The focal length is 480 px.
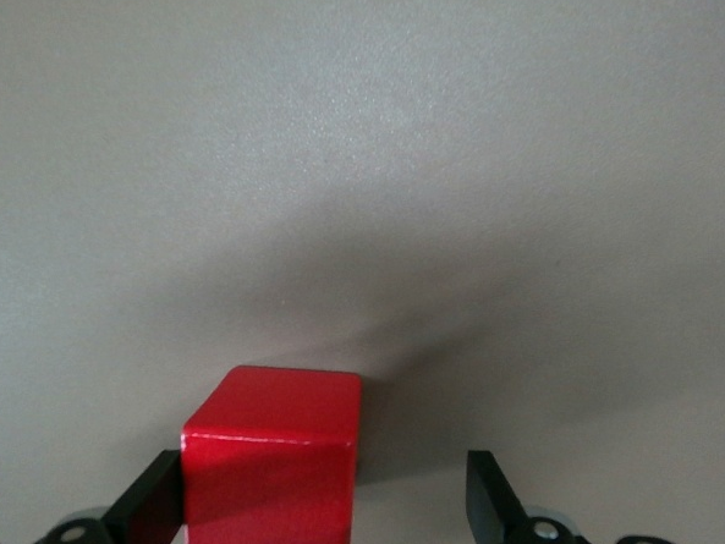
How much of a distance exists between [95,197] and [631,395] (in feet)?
0.685

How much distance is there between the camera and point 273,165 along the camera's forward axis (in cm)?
16.5

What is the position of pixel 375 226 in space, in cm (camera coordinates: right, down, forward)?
(0.5, -1.6, 16.8)

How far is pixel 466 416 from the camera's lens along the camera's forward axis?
0.178 m

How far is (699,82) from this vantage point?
0.519 ft

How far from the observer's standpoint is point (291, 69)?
0.524ft

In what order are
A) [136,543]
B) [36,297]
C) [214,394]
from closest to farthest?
1. [136,543]
2. [214,394]
3. [36,297]

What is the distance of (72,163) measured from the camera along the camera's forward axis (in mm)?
166

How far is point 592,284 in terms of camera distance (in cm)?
16.9

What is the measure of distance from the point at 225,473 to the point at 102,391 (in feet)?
0.264

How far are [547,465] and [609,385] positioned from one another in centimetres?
3.9

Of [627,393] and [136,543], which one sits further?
[627,393]

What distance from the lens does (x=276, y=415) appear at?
0.450 ft

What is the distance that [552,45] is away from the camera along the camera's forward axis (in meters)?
0.157

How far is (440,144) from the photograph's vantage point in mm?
163

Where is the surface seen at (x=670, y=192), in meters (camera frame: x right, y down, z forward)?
(0.106, -0.027, 0.164)

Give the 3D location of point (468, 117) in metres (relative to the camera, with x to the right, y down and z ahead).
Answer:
(0.036, -0.052, 0.161)

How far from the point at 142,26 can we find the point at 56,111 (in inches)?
1.66

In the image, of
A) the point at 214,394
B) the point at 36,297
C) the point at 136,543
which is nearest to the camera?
the point at 136,543

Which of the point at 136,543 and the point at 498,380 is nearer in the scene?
the point at 136,543

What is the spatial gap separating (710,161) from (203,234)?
0.178 m

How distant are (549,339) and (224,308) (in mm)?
120
